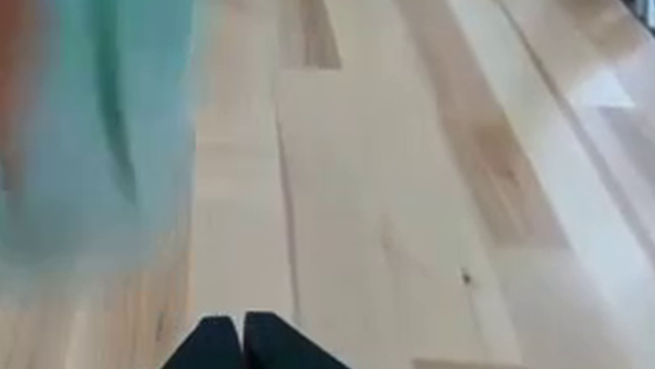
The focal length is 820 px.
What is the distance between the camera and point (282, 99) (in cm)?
46.5

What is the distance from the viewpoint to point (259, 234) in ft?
1.198

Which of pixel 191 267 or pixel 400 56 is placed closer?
pixel 191 267

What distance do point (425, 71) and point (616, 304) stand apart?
0.202 meters

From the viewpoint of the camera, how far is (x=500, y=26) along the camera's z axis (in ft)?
1.977

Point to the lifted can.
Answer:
[31, 1]

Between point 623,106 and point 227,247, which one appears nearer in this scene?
point 227,247

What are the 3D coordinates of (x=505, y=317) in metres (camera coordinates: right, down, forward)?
(0.071, 0.055, 0.355)

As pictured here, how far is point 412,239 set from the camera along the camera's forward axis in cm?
38.4

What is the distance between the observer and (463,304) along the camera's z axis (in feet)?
1.165

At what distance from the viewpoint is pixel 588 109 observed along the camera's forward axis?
522 millimetres

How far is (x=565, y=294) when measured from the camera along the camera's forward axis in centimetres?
37.4

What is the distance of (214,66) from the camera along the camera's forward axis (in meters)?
0.483

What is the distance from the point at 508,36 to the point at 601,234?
0.695 feet

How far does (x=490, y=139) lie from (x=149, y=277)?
225mm

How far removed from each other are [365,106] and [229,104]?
78 mm

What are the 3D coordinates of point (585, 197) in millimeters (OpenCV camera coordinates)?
(126, 7, 443)
